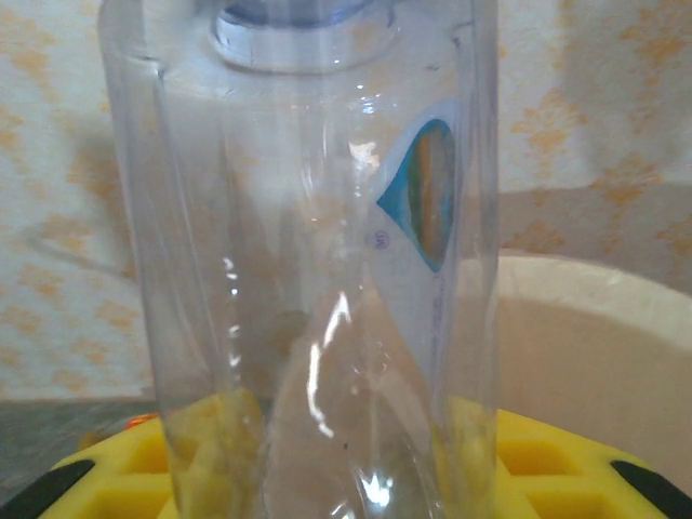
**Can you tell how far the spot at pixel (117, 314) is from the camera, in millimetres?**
533

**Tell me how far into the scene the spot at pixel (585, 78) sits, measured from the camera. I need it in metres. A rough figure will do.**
0.33

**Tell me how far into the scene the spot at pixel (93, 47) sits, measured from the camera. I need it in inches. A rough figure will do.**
14

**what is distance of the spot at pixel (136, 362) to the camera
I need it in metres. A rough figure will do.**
0.59

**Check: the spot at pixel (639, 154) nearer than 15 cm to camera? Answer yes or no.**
No.

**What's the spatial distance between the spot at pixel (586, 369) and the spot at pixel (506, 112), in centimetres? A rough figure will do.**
21

